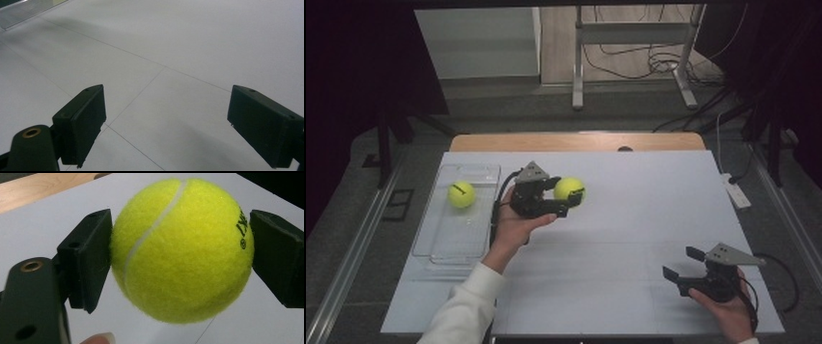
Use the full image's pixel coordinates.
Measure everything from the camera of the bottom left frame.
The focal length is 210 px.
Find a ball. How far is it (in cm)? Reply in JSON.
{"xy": [181, 250], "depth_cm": 8.2}
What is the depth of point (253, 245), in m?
0.10
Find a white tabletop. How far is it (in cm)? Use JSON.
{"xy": [29, 223], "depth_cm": 28.4}
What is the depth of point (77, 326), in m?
0.20
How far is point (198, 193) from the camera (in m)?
0.09
